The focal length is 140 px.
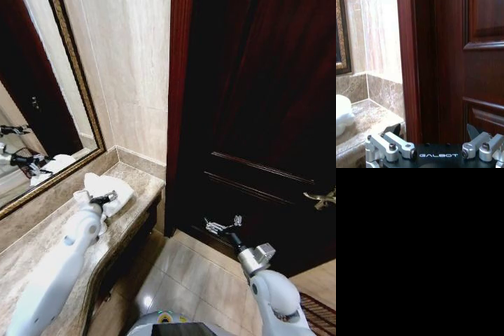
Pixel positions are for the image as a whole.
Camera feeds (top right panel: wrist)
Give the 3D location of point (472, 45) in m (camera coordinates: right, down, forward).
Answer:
(0.171, -0.093, 0.439)

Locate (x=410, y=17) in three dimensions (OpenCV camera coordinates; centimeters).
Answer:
(-3.4, -17.1, 47.9)

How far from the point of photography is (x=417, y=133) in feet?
1.784

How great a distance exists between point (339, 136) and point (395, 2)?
43.2cm

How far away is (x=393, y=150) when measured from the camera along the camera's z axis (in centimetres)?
13.4

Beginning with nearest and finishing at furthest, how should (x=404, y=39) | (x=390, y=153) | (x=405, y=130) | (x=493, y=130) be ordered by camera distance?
(x=390, y=153), (x=493, y=130), (x=404, y=39), (x=405, y=130)

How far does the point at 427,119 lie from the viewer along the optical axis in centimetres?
55.9

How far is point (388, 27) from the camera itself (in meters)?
0.613

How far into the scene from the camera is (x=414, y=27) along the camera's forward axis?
0.487m

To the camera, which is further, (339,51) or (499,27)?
(339,51)

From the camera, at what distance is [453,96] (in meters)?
0.522

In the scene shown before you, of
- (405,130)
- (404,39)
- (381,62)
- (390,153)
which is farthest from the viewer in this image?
(381,62)

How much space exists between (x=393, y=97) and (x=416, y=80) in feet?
0.548

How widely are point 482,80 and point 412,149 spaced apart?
0.367m

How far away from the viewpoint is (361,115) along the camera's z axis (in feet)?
2.141

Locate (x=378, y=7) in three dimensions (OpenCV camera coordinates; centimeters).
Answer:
(-19.3, -26.8, 66.1)

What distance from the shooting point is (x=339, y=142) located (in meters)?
0.485

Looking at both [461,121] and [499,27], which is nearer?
[499,27]

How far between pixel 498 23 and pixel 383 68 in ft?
1.681

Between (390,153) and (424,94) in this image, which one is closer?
(390,153)

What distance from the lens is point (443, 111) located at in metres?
0.568

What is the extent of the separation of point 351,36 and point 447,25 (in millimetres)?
547

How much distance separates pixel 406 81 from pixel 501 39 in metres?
0.335
